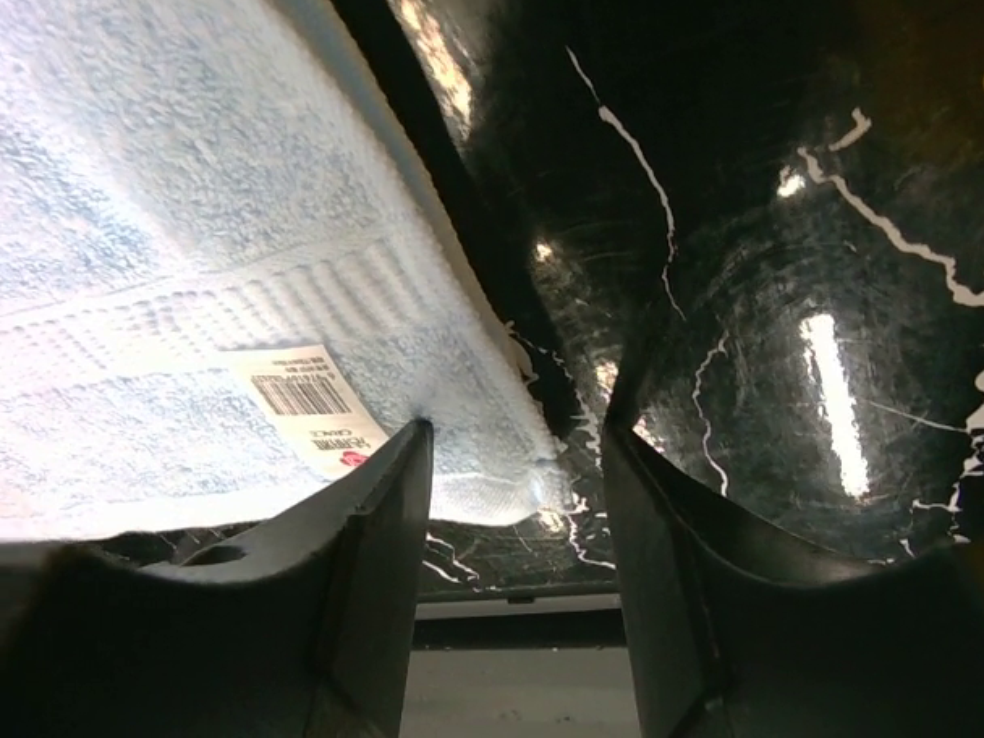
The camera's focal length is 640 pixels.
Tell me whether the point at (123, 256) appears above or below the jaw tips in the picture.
Above.
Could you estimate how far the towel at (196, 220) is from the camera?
Approximately 120 millimeters.
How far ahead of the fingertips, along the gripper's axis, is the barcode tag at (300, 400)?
Approximately 8 millimeters.
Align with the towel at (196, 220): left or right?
Left.
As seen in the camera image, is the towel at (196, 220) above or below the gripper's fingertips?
Above.
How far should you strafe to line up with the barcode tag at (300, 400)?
Left by 52 millimeters.
